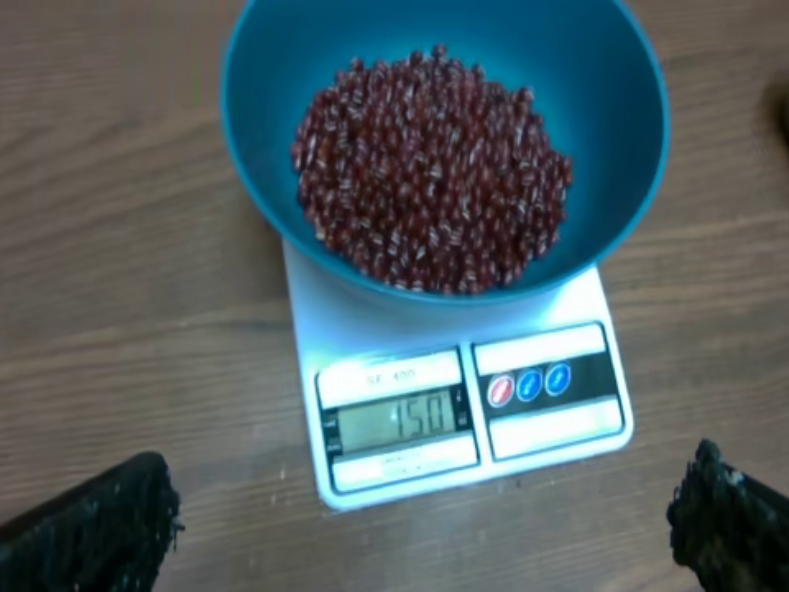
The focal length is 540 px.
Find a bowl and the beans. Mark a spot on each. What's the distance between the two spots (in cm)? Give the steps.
Bowl: pixel (622, 101), depth ≈ 22.7 cm
Beans: pixel (433, 173), depth ≈ 23.8 cm
Difference across the image ≈ 8.6 cm
Depth difference = 23.8 - 22.7 = 1.1 cm
Distance = sqrt(difference across the image^2 + depth difference^2) = sqrt(8.6^2 + 1.1^2) = 8.7 cm
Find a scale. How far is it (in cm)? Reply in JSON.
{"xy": [559, 430], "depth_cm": 25.4}
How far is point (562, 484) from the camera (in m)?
0.26
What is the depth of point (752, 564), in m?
0.08
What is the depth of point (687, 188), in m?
0.32
